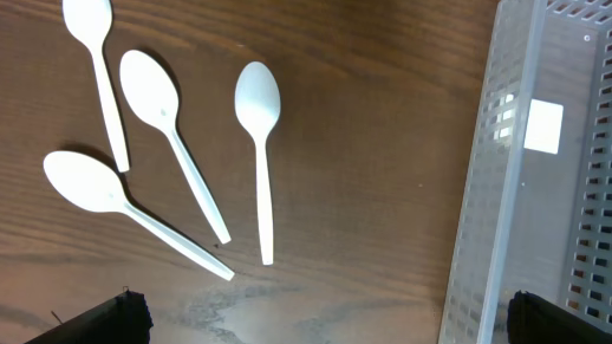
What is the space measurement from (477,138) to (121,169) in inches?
11.72

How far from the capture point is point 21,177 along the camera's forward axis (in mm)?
313

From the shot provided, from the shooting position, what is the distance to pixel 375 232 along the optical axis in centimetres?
32.4

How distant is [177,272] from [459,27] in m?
0.321

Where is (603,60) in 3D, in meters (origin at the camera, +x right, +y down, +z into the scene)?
(0.268, -0.100, 0.332)

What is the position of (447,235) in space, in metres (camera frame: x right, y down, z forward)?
(0.123, 0.055, 0.326)

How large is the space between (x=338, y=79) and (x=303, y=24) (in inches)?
2.23

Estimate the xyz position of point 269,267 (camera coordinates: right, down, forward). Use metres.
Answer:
(-0.029, 0.079, 0.318)

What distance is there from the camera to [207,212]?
0.317m

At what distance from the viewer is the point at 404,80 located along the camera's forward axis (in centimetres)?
33.3

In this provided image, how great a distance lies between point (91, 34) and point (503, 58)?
13.14 inches

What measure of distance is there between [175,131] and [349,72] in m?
0.154

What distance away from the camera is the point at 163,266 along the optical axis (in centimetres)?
31.5

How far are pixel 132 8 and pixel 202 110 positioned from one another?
103 millimetres

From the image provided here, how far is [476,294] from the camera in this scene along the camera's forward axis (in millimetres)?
266

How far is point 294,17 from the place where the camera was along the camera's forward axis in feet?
1.088

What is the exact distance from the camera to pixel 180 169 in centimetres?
32.0

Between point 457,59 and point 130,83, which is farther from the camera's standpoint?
point 457,59

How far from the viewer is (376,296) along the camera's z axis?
321 mm

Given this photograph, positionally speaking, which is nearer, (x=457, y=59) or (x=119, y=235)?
(x=119, y=235)
